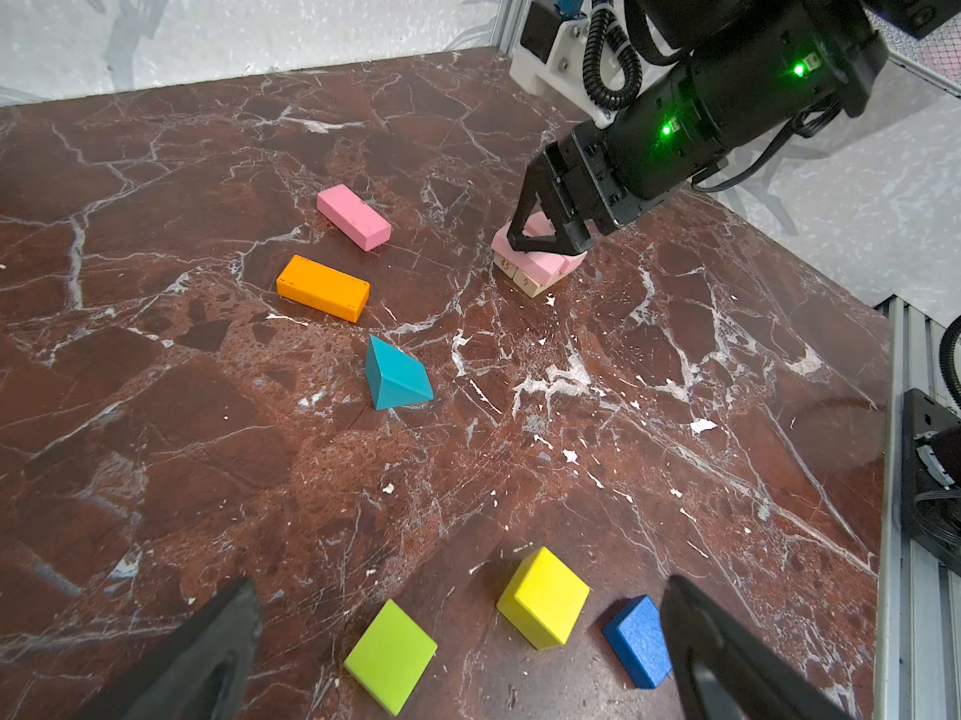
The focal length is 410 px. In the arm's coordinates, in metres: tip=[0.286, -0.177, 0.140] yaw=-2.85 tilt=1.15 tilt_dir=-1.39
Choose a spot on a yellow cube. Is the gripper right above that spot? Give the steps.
Yellow cube: at (541, 602)
Going straight down, the gripper lands at: (394, 656)
Gap right in the picture ≈ 0.067 m
Gap up in the picture ≈ 0.019 m
Picture right, in the arm's axes = (cos(yaw), sin(yaw)) = (cos(-2.85), sin(-2.85)) = (-0.958, -0.287)
Picture up, in the arm's axes = (-sin(yaw), cos(yaw)) = (0.287, -0.958)
Move = gap right × picture right + gap up × picture up = 0.067 × (-0.958, -0.287) + 0.019 × (0.287, -0.958) = (-0.059, -0.037) m
Goal = tip + move = (0.286, -0.177) + (-0.059, -0.037) = (0.227, -0.214) m
Distance to move = √((-0.059)² + (-0.037)²) = 0.070 m
Lined up (within 0.02 m)? 0.070 ≥ 0.02, so no
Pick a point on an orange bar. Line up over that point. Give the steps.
Orange bar: at (309, 282)
Going straight down, the gripper lands at: (394, 656)
Gap right in the picture ≈ -0.079 m
Gap up in the picture ≈ 0.204 m
Picture right, in the arm's axes = (cos(yaw), sin(yaw)) = (cos(-2.85), sin(-2.85)) = (-0.958, -0.287)
Picture up, in the arm's axes = (-sin(yaw), cos(yaw)) = (0.287, -0.958)
Move = gap right × picture right + gap up × picture up = -0.079 × (-0.958, -0.287) + 0.204 × (0.287, -0.958) = (0.134, -0.173) m
Goal = tip + move = (0.286, -0.177) + (0.134, -0.173) = (0.420, -0.350) m
Distance to move = √(0.134² + (-0.173)²) = 0.219 m
Already lined up (within 0.02 m)? 0.219 ≥ 0.02, so no
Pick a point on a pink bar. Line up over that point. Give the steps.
Pink bar: at (337, 201)
Going straight down, the gripper lands at: (394, 656)
Gap right in the picture ≈ -0.075 m
Gap up in the picture ≈ 0.297 m
Picture right, in the arm's axes = (cos(yaw), sin(yaw)) = (cos(-2.85), sin(-2.85)) = (-0.958, -0.287)
Picture up, in the arm's axes = (-sin(yaw), cos(yaw)) = (0.287, -0.958)
Move = gap right × picture right + gap up × picture up = -0.075 × (-0.958, -0.287) + 0.297 × (0.287, -0.958) = (0.157, -0.263) m
Goal = tip + move = (0.286, -0.177) + (0.157, -0.263) = (0.443, -0.440) m
Distance to move = √(0.157² + (-0.263)²) = 0.306 m
Already lined up (within 0.02 m)? 0.306 ≥ 0.02, so no
